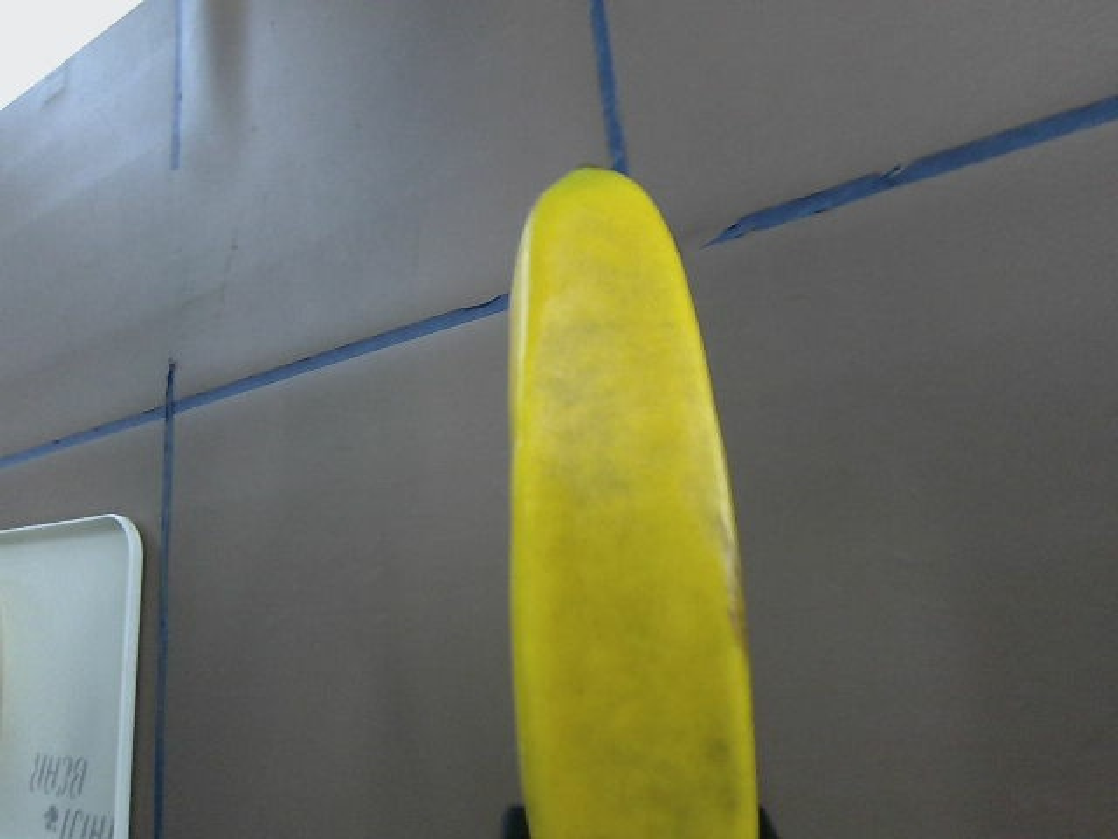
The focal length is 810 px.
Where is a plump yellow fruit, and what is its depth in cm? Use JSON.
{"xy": [631, 659], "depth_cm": 10.9}
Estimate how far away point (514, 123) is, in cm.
45.9
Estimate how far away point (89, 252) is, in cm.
70.5
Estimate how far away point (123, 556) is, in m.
0.58
